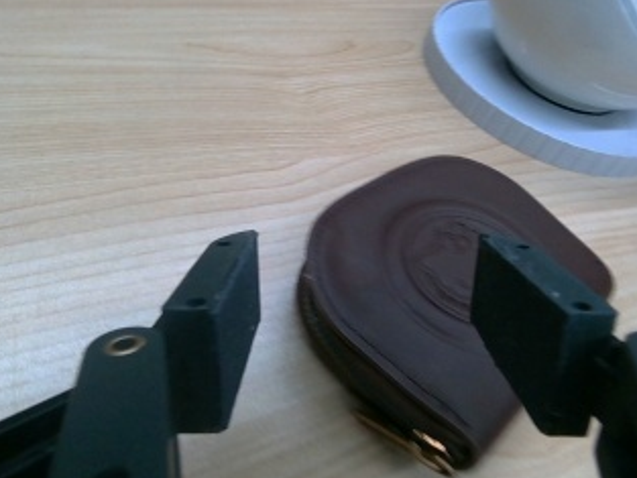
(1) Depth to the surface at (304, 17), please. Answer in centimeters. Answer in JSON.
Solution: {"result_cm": 27.7}
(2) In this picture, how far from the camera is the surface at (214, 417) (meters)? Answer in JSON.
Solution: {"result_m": 0.074}
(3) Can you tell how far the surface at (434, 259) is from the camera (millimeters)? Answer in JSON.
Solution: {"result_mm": 144}
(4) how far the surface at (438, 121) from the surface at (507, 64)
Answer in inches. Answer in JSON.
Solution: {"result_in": 2.6}
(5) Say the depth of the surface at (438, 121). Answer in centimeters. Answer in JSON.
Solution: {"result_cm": 23.9}
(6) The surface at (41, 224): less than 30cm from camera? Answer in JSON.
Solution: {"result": true}
